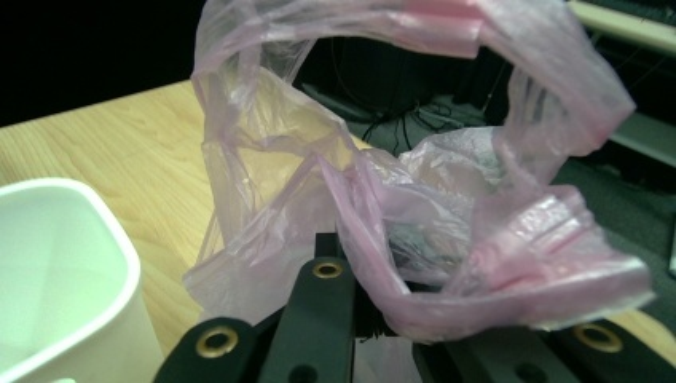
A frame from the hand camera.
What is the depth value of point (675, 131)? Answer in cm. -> 156 centimetres
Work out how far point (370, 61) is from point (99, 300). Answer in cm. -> 153 centimetres
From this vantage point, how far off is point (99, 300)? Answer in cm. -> 27 centimetres
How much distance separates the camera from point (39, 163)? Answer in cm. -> 44 centimetres
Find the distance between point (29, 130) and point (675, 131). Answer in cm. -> 224 centimetres
